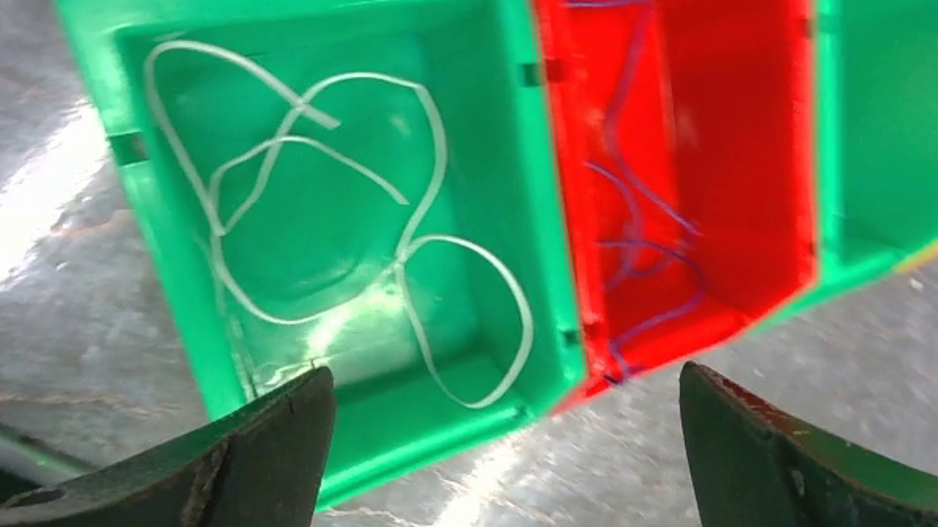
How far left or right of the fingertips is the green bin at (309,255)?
left 7.8cm
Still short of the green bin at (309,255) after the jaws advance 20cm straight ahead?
no
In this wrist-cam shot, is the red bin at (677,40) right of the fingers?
yes
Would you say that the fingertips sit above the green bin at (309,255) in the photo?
no
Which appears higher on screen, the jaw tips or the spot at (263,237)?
the spot at (263,237)
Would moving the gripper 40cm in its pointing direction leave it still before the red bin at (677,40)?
no
